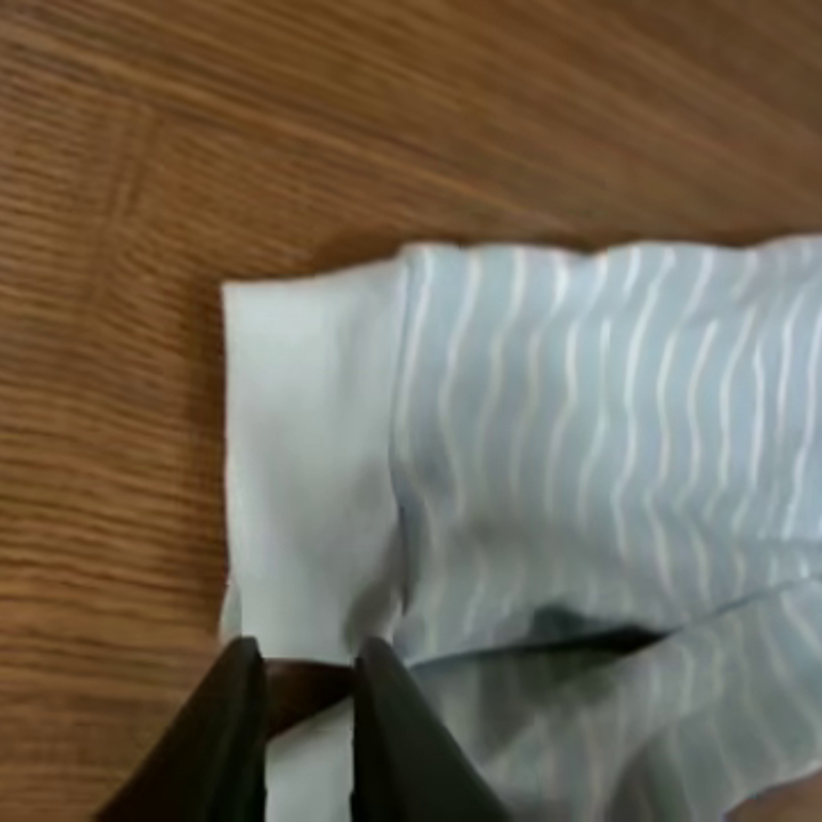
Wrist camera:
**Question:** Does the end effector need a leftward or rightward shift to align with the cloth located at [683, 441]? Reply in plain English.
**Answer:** Right, I think.

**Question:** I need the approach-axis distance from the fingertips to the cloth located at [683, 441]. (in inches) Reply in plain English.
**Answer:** 3.2 inches from the fingertips.

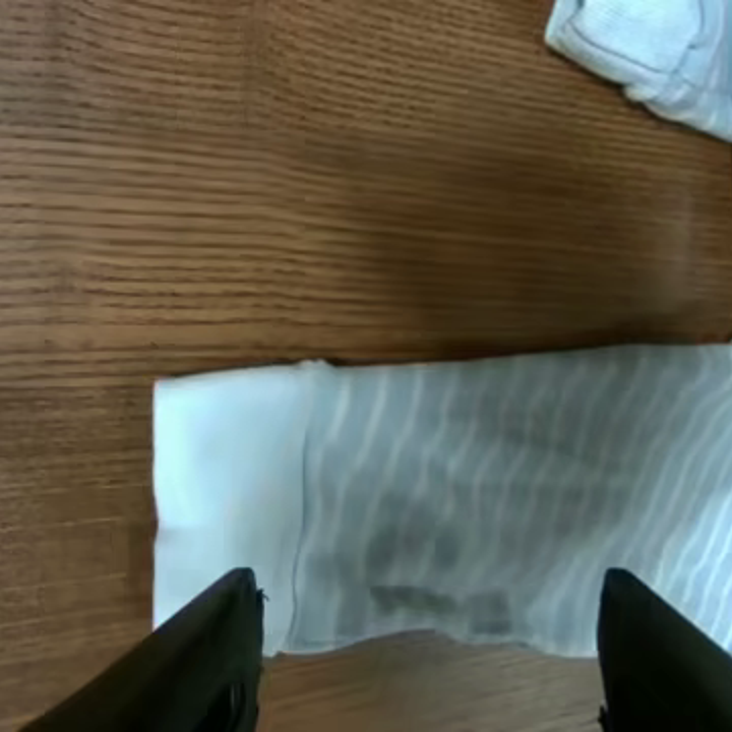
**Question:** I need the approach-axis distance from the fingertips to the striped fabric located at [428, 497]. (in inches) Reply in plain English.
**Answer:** 3.2 inches from the fingertips.

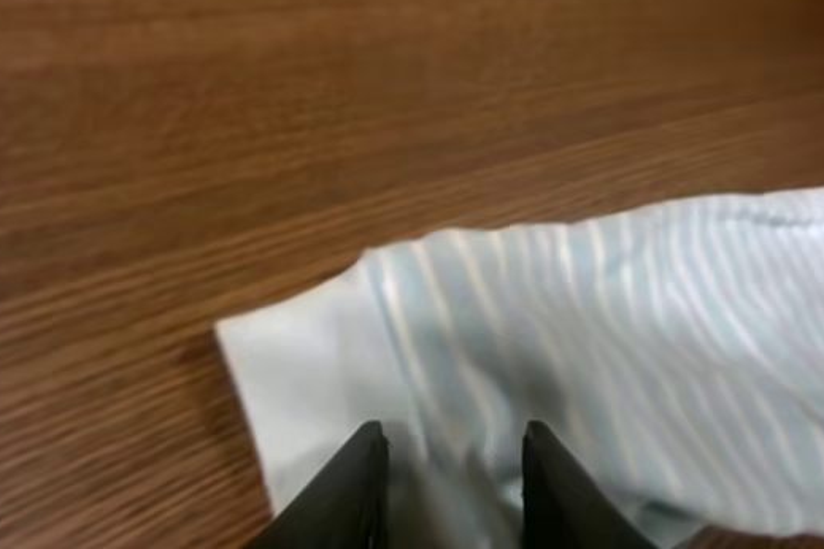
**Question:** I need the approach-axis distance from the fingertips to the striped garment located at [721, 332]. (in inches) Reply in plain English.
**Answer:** 2.6 inches from the fingertips.

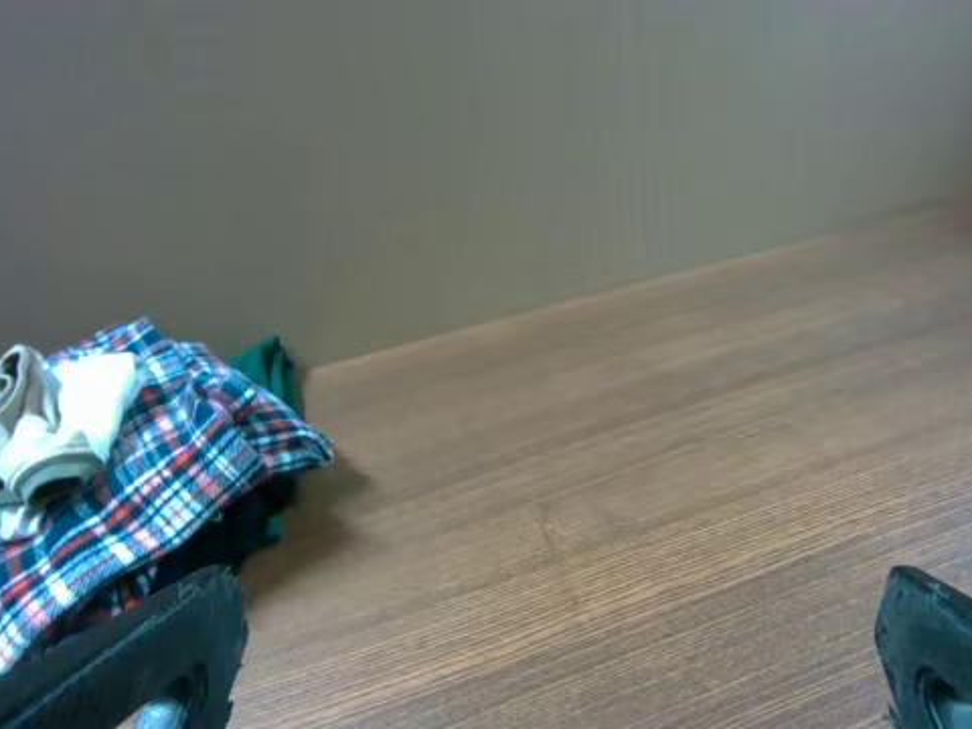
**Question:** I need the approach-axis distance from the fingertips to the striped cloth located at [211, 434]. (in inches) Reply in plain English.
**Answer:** 8.6 inches from the fingertips.

